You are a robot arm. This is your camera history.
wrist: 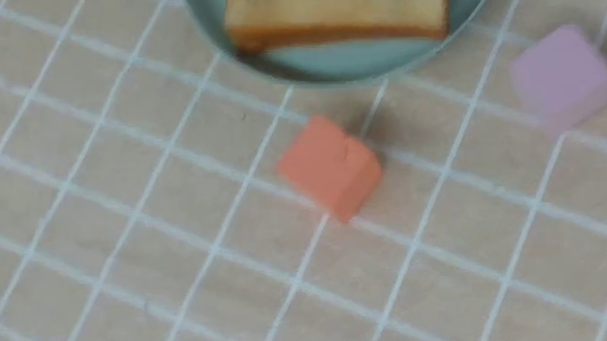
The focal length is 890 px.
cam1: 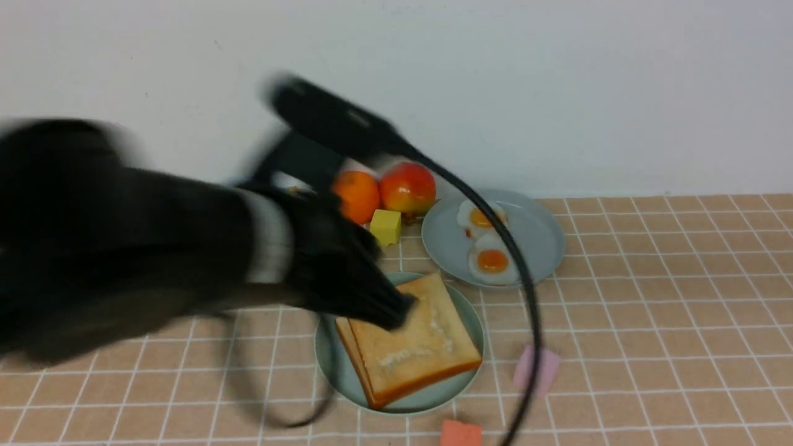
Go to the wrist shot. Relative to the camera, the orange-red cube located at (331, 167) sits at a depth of 438 mm.
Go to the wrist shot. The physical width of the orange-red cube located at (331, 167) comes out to 49 mm.
